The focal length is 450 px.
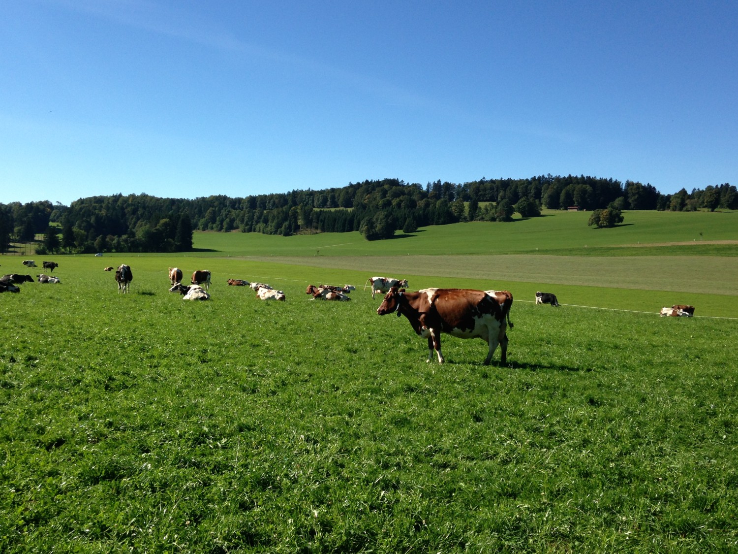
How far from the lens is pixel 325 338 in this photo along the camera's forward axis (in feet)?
53.2

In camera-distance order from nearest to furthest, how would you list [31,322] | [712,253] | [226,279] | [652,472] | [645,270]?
[652,472] < [31,322] < [226,279] < [645,270] < [712,253]

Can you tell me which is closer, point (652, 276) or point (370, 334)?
point (370, 334)

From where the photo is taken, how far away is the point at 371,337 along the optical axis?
55.0 ft

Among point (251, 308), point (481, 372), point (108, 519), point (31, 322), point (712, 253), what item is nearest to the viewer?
point (108, 519)

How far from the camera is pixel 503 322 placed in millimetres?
13578

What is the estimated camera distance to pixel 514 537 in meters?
5.58

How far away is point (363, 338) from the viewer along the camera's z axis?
16562 mm

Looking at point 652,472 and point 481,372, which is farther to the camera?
point 481,372

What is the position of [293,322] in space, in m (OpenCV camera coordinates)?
(-3.25, 1.95, 19.56)

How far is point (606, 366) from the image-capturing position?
45.5 feet

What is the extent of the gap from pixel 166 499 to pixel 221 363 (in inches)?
254

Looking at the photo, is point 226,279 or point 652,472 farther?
point 226,279

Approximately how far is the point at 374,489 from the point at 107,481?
370 centimetres

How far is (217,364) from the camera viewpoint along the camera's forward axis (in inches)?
477

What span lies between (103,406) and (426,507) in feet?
21.1

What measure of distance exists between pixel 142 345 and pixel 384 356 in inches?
284

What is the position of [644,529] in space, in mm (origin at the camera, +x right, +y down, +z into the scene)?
(3515, 3216, 5801)

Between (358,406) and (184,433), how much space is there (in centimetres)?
343

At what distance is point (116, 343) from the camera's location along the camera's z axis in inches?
532

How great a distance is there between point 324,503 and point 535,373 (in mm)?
8196

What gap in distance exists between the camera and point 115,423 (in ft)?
26.4

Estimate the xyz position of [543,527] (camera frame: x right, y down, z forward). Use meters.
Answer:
(2.22, 3.17, 5.77)
